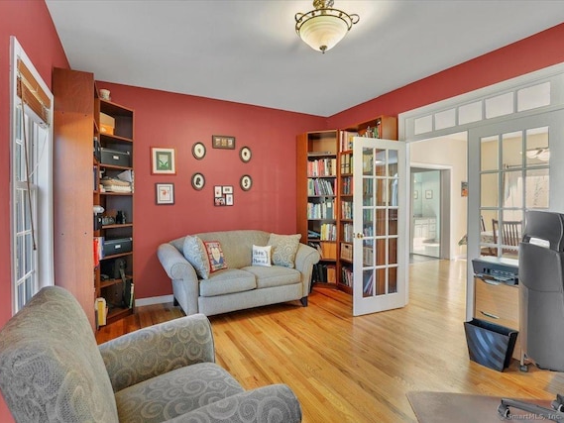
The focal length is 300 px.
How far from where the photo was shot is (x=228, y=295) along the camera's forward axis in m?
3.18

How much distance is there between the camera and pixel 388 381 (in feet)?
7.05

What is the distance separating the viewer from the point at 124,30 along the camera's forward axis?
235 centimetres

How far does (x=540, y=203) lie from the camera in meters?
2.58

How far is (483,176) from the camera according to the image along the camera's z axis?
2.94 m

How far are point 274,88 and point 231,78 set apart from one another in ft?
1.89

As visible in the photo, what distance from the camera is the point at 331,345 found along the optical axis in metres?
2.69

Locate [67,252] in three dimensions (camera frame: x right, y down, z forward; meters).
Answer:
(-1.73, 0.33, 2.35)

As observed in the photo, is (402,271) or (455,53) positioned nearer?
(455,53)

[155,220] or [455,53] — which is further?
[155,220]

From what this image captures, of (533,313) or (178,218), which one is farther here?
(178,218)

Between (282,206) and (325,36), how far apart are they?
276cm

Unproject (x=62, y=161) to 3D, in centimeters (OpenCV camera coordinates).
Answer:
(-176, -40, 234)

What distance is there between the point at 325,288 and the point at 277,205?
1.42 meters

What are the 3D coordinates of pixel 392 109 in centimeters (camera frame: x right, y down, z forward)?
(139, -129, 387)

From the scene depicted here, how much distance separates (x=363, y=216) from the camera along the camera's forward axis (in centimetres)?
352

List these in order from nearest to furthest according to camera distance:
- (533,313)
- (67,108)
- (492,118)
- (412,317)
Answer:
(533,313)
(67,108)
(492,118)
(412,317)

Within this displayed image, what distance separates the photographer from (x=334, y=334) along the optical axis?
9.57 ft

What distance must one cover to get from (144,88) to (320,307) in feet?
11.1

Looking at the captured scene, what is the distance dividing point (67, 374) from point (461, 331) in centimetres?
332

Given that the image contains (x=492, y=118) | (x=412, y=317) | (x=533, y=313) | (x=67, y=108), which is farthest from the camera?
(x=412, y=317)

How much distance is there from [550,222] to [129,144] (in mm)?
3767

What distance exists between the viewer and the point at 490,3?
7.06ft
